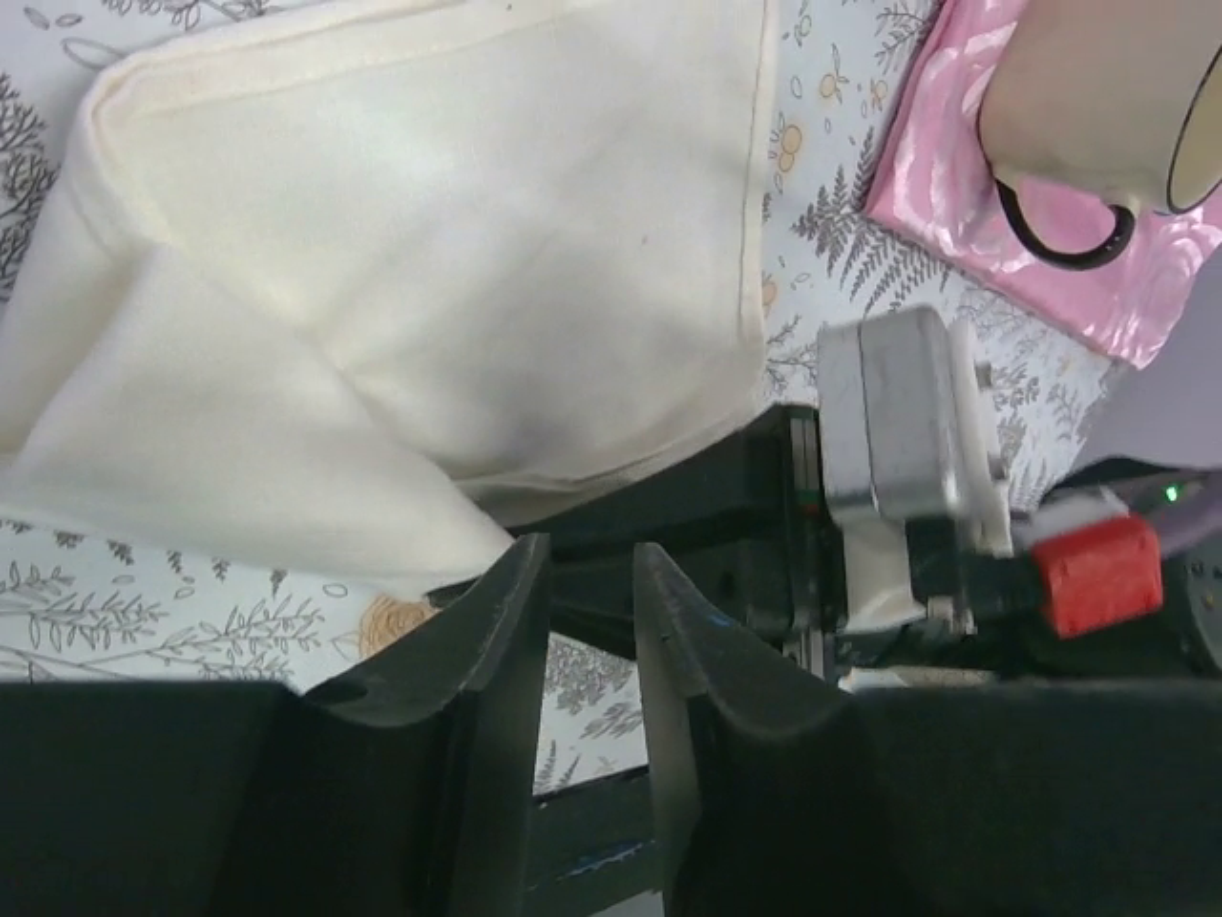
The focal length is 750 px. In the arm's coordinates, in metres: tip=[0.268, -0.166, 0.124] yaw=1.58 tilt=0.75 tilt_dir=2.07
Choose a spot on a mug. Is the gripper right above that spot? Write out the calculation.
Mug: pixel (1100, 104)
Going straight down, the gripper lands at: (365, 380)
Offset right in the picture ≈ 0.290 m
Offset up in the picture ≈ 0.062 m
Picture right, in the arm's axes = (cos(yaw), sin(yaw)) = (cos(1.58), sin(1.58)) = (-0.009, 1.000)
Picture up, in the arm's axes = (-sin(yaw), cos(yaw)) = (-1.000, -0.009)
Move = offset right * picture right + offset up * picture up = 0.290 * (-0.009, 1.000) + 0.062 * (-1.000, -0.009) = (-0.065, 0.289) m
Goal = tip + move = (0.268, -0.166) + (-0.065, 0.289) = (0.203, 0.123) m
Distance to move = sqrt((-0.065)^2 + 0.289^2) = 0.296 m
Lined up (within 0.02 m)? 0.296 >= 0.02, so no
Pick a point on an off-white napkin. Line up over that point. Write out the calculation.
Off-white napkin: pixel (388, 277)
Going straight down, the gripper lands at: (365, 380)
Offset right in the picture ≈ 0.010 m
Offset up in the picture ≈ 0.029 m
Picture right, in the arm's axes = (cos(yaw), sin(yaw)) = (cos(1.58), sin(1.58)) = (-0.009, 1.000)
Picture up, in the arm's axes = (-sin(yaw), cos(yaw)) = (-1.000, -0.009)
Move = offset right * picture right + offset up * picture up = 0.010 * (-0.009, 1.000) + 0.029 * (-1.000, -0.009) = (-0.029, 0.010) m
Goal = tip + move = (0.268, -0.166) + (-0.029, 0.010) = (0.239, -0.156) m
Distance to move = sqrt((-0.029)^2 + 0.010^2) = 0.031 m
Already lined up (within 0.02 m)? 0.031 >= 0.02, so no
